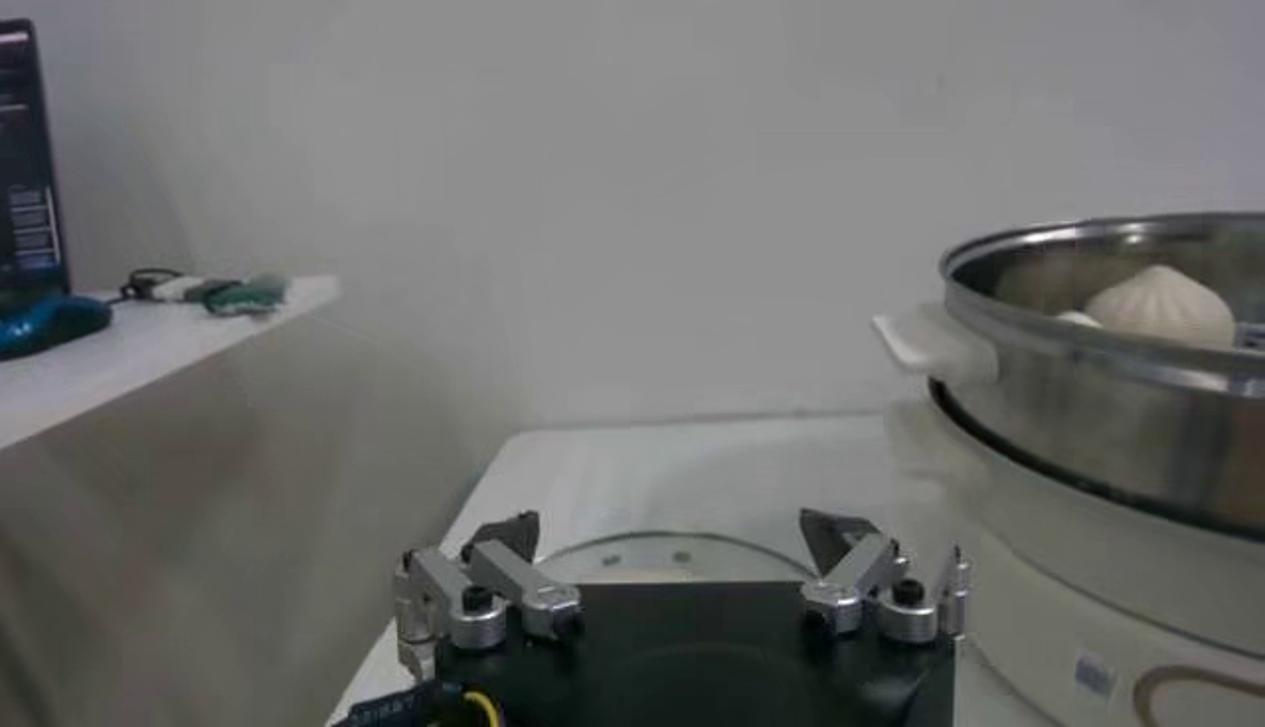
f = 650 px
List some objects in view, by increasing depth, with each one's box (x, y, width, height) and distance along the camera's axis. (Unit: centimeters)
metal steamer pot: [874, 213, 391, 328]; 24.9 cm
white steamed bun: [1085, 265, 150, 83]; 38.7 cm
blue computer mouse: [0, 296, 113, 64]; 44.4 cm
glass lid: [538, 531, 276, 52]; 48.5 cm

